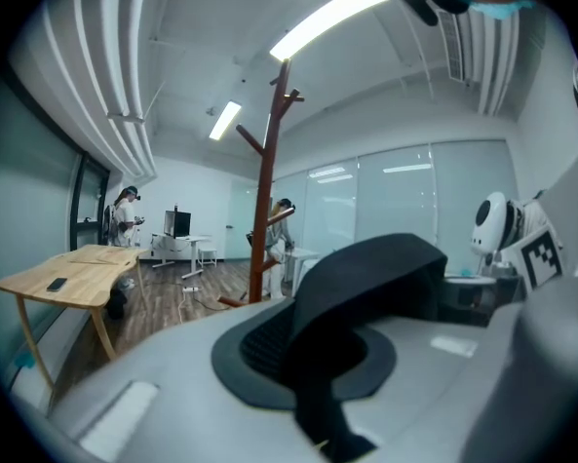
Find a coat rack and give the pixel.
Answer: (264, 183)
